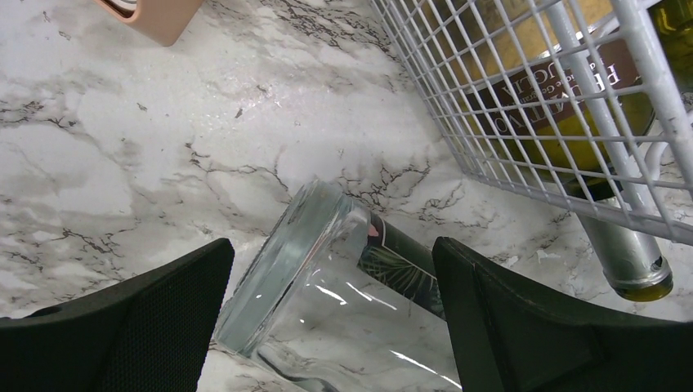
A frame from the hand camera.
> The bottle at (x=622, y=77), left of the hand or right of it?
Right.
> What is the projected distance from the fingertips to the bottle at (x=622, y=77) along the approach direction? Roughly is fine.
~4 cm.
